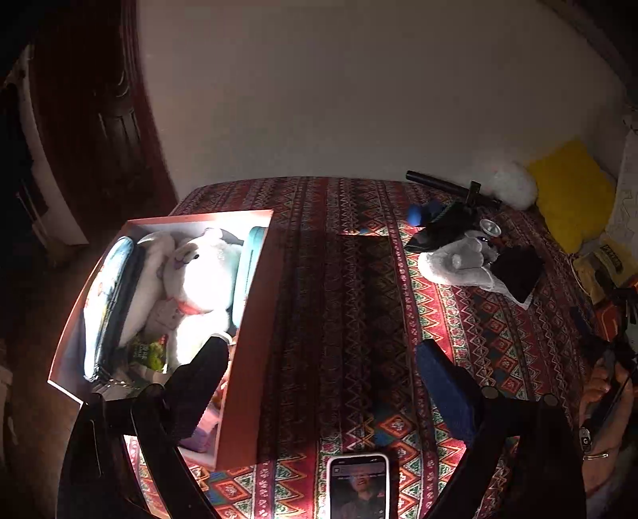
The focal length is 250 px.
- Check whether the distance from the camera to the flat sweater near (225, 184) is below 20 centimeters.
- No flat sweater in view, so I can't say.
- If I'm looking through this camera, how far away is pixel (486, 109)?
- about 49.6 centimeters
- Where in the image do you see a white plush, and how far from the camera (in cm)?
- (198, 279), 31.9 centimeters
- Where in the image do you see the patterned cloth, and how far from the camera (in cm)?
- (350, 319), 40.0 centimeters
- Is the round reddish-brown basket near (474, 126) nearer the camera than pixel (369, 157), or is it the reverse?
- No round reddish-brown basket in view, so I can't say.
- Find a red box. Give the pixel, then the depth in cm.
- (247, 351), 26.6 centimeters
